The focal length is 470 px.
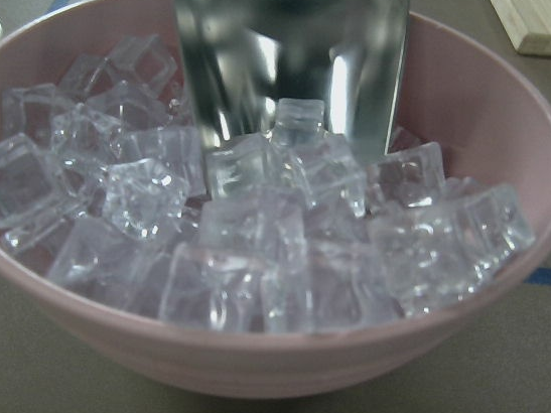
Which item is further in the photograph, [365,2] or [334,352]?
[365,2]

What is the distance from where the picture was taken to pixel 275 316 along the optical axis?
11.6cm

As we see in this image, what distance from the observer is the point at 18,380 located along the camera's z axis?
19.2 centimetres

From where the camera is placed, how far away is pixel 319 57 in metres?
0.201

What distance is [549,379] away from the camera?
20.9cm

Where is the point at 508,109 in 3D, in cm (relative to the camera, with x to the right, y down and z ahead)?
(9.4, -3.9, 18.8)

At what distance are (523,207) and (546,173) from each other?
1.4 centimetres

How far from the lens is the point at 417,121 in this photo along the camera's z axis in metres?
0.224

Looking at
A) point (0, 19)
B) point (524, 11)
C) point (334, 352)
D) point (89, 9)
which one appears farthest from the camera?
point (524, 11)

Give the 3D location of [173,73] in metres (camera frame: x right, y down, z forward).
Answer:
(-0.046, -0.060, 0.213)

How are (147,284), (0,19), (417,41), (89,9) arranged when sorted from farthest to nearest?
(0,19) → (417,41) → (89,9) → (147,284)

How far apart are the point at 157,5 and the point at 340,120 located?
0.093 metres

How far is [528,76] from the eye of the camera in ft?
1.157

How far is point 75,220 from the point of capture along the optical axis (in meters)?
0.153

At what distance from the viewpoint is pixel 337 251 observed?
13.8cm

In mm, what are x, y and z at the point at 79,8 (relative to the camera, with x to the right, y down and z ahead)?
(-76, -76, 184)

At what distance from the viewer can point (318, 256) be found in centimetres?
13.4

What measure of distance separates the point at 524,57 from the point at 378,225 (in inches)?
11.74

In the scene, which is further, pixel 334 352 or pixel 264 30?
pixel 264 30

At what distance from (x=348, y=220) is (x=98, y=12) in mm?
130

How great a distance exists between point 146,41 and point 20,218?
10.0 cm

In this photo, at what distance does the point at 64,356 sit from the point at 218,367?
0.388 ft

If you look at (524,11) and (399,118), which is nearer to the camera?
(399,118)
